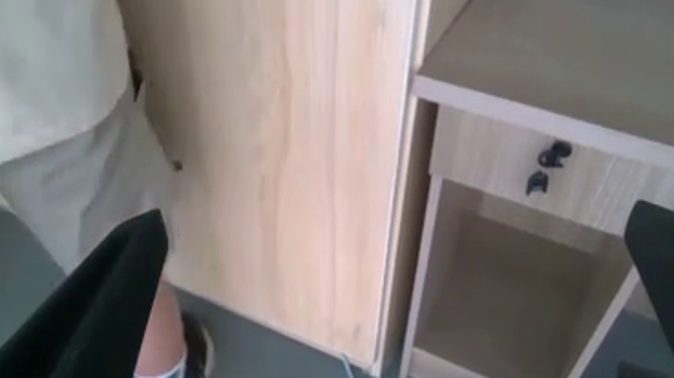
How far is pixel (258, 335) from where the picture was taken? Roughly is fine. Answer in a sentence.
That's 122 centimeters.
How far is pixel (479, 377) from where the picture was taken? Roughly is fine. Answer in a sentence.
That's 105 centimeters.
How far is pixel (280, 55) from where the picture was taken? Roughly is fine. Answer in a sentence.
That's 76 centimeters.
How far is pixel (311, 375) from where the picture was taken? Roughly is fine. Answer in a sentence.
That's 116 centimeters.
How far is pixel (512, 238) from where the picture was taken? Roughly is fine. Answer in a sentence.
That's 126 centimeters.
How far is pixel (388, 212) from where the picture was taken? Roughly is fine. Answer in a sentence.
That's 84 centimeters.
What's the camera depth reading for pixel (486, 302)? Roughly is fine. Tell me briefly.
Looks like 115 centimeters.
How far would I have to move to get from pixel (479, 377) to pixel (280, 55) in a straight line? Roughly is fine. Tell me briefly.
Estimated: 66 centimeters.
